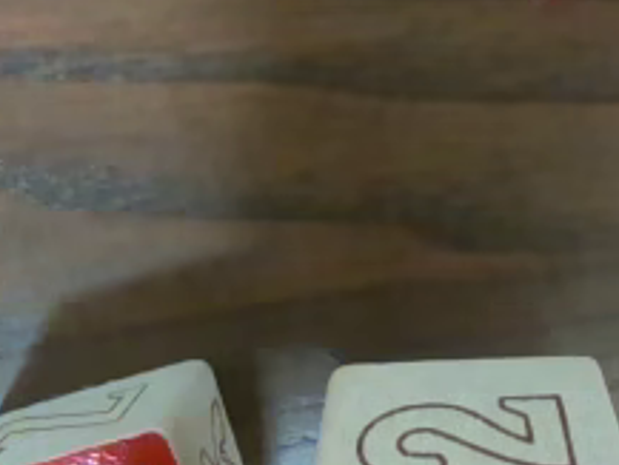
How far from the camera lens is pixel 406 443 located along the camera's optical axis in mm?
86

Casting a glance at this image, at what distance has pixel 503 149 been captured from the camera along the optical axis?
122 mm

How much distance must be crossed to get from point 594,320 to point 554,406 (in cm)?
3.8

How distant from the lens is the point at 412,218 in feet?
0.406

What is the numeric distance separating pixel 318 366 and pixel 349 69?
0.040 meters

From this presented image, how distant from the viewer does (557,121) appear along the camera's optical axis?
12.1cm

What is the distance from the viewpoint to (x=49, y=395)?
0.128 meters

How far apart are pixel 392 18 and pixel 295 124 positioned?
0.019m

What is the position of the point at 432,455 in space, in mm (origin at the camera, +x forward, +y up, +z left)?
(84, -20, -11)

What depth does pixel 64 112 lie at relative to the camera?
0.408ft

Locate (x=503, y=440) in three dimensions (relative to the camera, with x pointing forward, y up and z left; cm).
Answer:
(8.5, -2.0, -1.8)

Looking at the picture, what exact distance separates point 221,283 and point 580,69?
5.6cm

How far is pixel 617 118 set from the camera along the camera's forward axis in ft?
0.397

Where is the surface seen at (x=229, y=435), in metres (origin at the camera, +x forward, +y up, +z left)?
(0.124, -0.027, 0.010)

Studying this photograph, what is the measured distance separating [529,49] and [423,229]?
0.091 ft

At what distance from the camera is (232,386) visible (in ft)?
0.417

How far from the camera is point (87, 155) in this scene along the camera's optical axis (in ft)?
0.409
